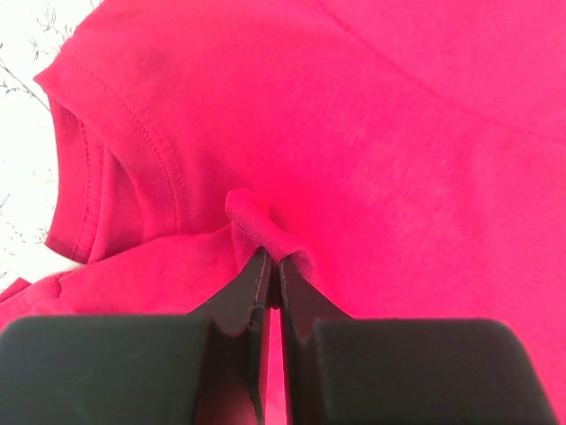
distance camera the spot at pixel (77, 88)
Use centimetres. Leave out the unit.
15.0
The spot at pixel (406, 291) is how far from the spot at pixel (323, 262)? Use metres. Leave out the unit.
0.049
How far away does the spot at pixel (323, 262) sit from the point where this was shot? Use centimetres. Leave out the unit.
18.6
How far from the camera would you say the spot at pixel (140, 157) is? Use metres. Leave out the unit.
0.161
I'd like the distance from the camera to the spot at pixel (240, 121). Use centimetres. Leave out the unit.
16.6
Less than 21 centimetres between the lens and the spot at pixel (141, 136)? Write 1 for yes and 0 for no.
1
